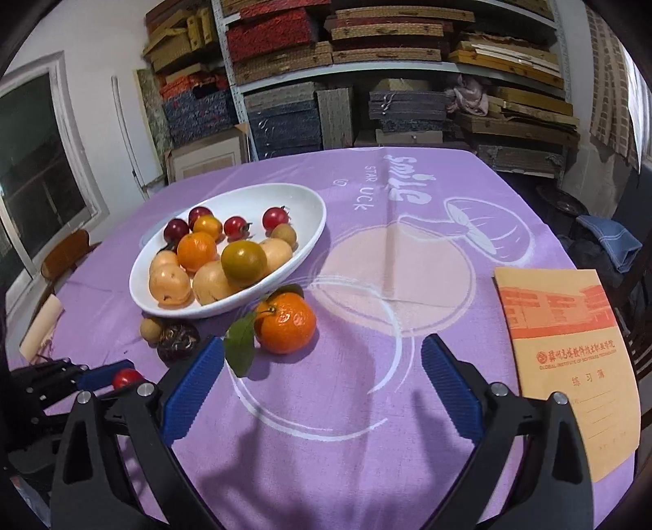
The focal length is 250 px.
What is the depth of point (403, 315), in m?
0.190
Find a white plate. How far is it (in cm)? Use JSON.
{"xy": [250, 203], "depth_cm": 36.5}
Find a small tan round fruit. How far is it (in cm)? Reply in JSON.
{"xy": [284, 232], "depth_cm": 25.1}
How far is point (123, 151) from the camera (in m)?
1.026
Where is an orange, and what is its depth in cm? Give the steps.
Position in the image: (286, 323)
Opposite edges: (274, 297), (295, 350)
Size in pixels = √((295 − 274)² + (350 − 297)²) = 57 px
Real size ≈ 4.0 cm
Distance = focal length × real size ÷ size in pixels = 250 × 4.0 ÷ 57 = 17.5 cm
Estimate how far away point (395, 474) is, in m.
0.102
